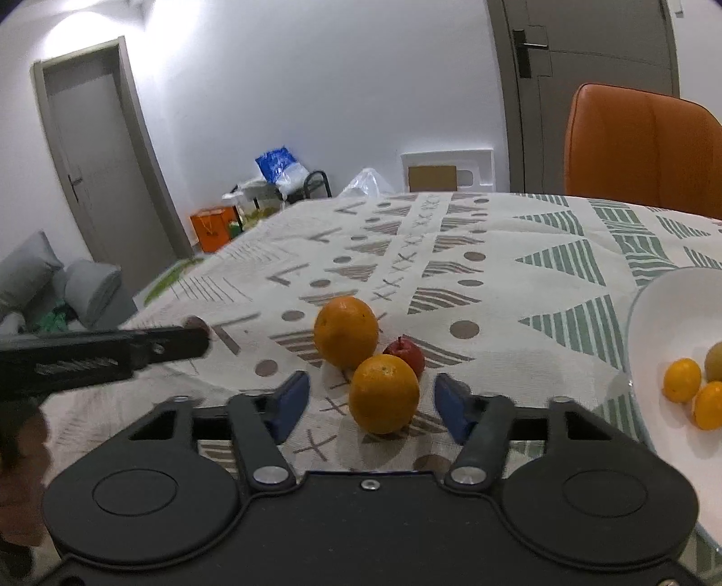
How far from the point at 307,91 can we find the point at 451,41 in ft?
2.72

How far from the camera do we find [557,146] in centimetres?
125.8

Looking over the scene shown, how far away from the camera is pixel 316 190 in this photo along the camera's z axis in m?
1.88

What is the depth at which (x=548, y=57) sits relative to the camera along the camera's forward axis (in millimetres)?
1032

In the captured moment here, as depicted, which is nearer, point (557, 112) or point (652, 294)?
point (652, 294)

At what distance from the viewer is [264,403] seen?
0.307 ft

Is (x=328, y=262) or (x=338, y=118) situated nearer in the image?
(x=328, y=262)

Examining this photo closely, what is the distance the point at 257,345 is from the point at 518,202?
0.33 m

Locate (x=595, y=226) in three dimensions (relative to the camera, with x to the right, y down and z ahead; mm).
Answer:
(230, -73, 284)

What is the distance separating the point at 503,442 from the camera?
6.7 cm

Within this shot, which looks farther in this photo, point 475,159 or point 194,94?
point 194,94

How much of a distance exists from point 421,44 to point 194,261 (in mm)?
2257

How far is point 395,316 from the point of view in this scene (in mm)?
232

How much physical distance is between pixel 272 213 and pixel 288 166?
12.95 inches

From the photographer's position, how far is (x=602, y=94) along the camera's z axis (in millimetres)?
441

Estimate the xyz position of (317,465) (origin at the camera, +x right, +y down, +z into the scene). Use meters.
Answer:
(-0.027, 0.086, 0.156)

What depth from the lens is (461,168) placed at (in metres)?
1.51

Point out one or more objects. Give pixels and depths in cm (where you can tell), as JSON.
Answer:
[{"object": "small apple", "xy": [405, 354]}, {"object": "plate", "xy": [654, 316], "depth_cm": 14.2}]
